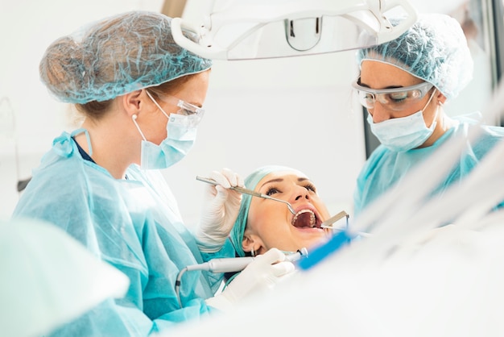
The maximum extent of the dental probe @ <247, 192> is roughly 0.5 ft.
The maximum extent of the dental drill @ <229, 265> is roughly 0.7 ft.
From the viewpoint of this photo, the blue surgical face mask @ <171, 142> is 4.9 ft away.
